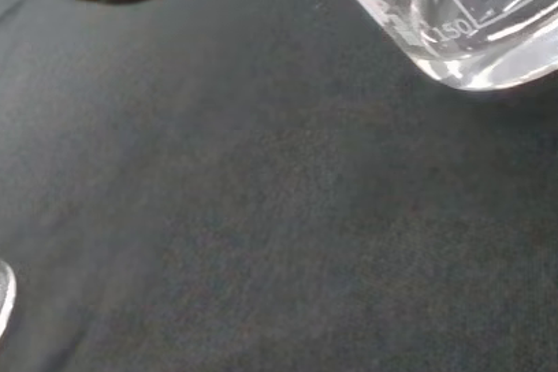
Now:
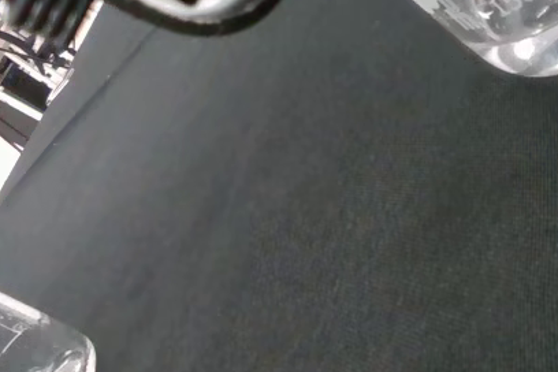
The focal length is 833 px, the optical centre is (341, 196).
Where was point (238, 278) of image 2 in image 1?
[171, 226]
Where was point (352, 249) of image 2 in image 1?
[284, 215]
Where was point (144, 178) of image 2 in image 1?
[66, 113]
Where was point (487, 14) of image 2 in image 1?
[431, 38]
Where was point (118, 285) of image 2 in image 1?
[39, 216]
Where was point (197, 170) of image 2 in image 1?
[127, 115]
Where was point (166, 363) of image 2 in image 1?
[94, 296]
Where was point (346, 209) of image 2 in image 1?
[281, 178]
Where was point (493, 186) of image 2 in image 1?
[415, 178]
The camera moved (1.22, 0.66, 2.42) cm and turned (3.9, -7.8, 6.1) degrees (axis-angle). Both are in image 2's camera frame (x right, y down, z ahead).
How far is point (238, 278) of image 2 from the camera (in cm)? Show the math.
Match in image 1: (171, 226)
Lens distortion: small
Without the rotation = (171, 226) rotated by (-3.9, 7.8, -6.1) degrees = (293, 294)
Shift in x = 293 - 238 = 55 px
Pixels from centre = 293 - 341 = -48 px
Depth = (focal length * move right - pixels from centre * move ahead) / shift = (833 * 1.22 - (-48) * 2.42) / 55 = (1016.26 - (-116.16)) / 55 = 1132.42 / 55 = 20.6 cm
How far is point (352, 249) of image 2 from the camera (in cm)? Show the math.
Match in image 1: (284, 215)
Lens distortion: small
Without the rotation = (284, 215) rotated by (-3.9, 7.8, -6.1) degrees = (403, 272)
Shift in x = 403 - 352 = 51 px
Pixels from centre = 403 - 341 = 62 px
Depth = (focal length * move right - pixels from centre * move ahead) / shift = (833 * 1.22 - 62 * 2.42) / 51 = (1016.26 - 150.04) / 51 = 866.22 / 51 = 17.0 cm
